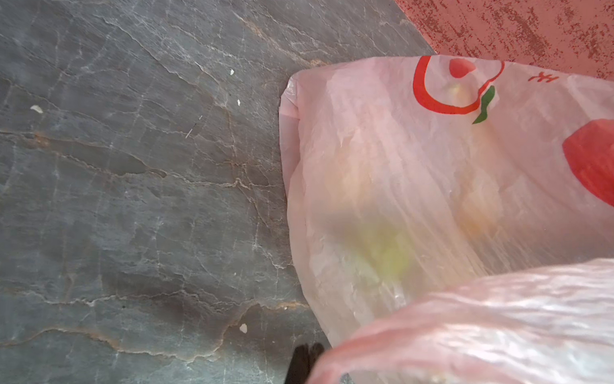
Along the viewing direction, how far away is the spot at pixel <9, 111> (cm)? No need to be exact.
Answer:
That's 17 cm.
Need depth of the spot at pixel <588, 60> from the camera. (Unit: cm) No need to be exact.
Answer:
51 cm.
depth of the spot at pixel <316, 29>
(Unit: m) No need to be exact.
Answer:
It's roughly 0.35 m from the lens.
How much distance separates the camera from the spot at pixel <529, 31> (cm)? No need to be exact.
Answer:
Estimated at 50 cm.
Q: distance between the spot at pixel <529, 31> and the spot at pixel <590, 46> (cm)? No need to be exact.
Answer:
11 cm
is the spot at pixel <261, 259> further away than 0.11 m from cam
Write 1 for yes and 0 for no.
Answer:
1
